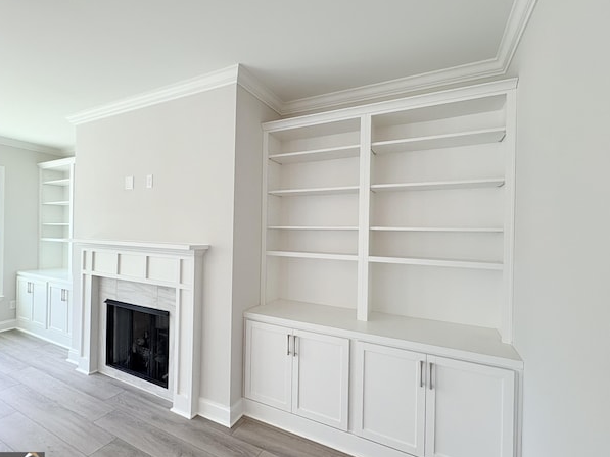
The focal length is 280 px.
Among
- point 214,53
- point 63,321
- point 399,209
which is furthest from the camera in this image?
point 63,321

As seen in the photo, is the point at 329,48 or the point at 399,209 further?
the point at 399,209

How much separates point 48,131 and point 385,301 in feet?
15.2

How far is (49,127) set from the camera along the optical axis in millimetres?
3462

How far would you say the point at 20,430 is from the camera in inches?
78.4

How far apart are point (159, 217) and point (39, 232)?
327 centimetres

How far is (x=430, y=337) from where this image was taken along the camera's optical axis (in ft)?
6.17

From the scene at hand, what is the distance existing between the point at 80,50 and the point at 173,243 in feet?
4.96

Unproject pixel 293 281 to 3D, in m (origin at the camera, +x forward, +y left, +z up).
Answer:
(2.77, 0.12, -0.52)

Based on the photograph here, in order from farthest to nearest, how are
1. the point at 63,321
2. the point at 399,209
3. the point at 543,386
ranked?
the point at 63,321 > the point at 399,209 > the point at 543,386

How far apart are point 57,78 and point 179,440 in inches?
120

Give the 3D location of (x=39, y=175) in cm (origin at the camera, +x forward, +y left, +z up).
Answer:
(424, 411, 81)

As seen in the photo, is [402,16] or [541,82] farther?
[402,16]

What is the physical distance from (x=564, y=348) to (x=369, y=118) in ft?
5.84

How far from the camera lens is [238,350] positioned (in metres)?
2.27

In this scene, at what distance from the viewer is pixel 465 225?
2194 millimetres

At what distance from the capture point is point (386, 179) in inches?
96.6

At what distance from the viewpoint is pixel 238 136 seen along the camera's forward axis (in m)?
2.24

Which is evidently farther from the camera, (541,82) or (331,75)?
(331,75)

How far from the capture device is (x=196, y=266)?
2.23 metres

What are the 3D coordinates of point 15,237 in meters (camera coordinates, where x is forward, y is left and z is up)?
(3.96, 4.20, -0.13)

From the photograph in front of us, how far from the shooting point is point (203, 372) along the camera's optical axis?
2279 mm

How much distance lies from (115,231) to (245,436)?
2263 millimetres
